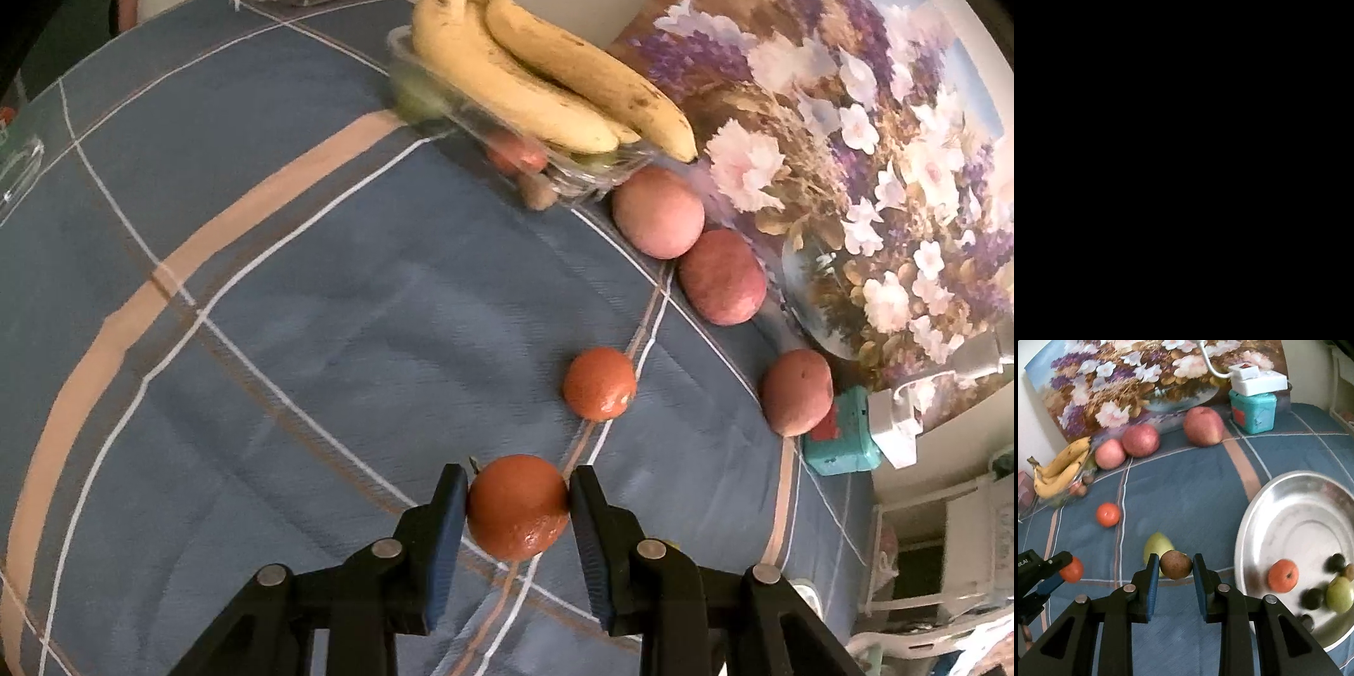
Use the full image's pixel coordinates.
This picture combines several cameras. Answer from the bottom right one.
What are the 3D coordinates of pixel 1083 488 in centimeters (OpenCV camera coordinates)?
(-21.7, -4.5, 28.5)

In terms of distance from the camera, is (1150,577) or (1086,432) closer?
(1150,577)

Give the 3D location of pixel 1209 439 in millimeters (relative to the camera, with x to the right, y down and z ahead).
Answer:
(41, -119, 252)

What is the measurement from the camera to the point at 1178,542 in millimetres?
196

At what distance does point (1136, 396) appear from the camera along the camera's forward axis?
0.852 feet

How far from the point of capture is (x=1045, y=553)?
0.805 feet

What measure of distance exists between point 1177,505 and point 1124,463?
0.174 meters

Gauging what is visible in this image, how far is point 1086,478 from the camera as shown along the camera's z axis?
0.955 feet

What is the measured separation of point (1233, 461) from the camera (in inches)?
9.34

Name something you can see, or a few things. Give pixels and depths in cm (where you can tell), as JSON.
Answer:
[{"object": "green fruit", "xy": [1339, 595]}, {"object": "orange tangerine", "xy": [1283, 575], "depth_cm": 12.5}]

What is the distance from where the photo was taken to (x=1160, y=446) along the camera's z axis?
310 mm

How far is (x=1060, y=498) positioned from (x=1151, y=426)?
0.848 ft

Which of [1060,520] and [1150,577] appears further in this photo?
[1060,520]

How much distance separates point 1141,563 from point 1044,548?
280 mm

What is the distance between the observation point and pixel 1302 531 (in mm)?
164

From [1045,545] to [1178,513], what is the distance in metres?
0.332

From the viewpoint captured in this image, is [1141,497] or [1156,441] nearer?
[1141,497]

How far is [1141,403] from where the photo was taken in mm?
273
